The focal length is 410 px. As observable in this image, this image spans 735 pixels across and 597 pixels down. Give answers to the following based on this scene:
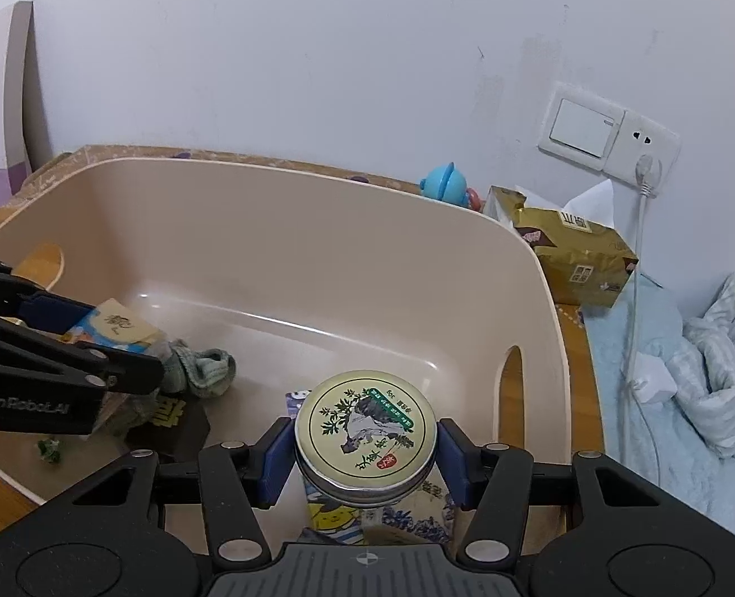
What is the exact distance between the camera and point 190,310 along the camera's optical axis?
29.8cm

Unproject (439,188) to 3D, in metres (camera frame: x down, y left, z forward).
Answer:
(-0.108, -0.070, 0.392)

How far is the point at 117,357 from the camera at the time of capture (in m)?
0.150

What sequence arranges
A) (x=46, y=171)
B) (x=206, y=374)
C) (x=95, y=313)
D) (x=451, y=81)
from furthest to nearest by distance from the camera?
(x=46, y=171) > (x=451, y=81) > (x=206, y=374) > (x=95, y=313)

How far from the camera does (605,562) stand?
1.79 inches

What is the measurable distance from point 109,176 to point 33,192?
1.125 feet

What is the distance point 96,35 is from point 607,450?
0.810 metres

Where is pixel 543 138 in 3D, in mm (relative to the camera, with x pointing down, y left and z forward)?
(-188, -201, 426)

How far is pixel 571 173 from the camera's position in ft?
1.467

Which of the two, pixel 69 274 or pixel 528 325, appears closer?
pixel 528 325

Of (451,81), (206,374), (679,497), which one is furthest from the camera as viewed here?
(451,81)

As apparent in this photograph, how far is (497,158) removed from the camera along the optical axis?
0.462 metres

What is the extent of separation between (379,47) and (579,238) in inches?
11.56

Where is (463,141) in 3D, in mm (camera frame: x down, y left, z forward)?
(-185, -112, 458)

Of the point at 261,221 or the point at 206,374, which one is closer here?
the point at 206,374

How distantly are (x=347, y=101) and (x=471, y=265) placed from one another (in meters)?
0.320

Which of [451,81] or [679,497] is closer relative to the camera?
[679,497]

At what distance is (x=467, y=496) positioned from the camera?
9.1 centimetres

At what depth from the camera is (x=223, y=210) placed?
25.4cm

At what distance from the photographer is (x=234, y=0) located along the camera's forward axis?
386mm

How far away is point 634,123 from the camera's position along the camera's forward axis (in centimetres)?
37.9

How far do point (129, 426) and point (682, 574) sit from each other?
23.3 cm

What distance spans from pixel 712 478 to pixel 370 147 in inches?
21.64
